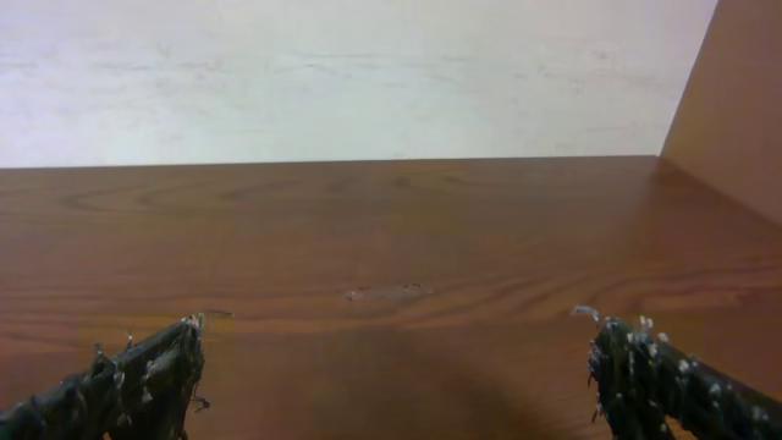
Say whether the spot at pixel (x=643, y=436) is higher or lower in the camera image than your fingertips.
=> Lower
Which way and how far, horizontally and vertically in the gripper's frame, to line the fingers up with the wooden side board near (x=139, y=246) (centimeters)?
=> Left: 26.7 cm, then down: 13.1 cm
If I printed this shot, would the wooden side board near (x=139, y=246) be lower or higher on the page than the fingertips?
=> Higher
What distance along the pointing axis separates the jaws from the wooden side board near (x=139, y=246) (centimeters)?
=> About 29.8 cm
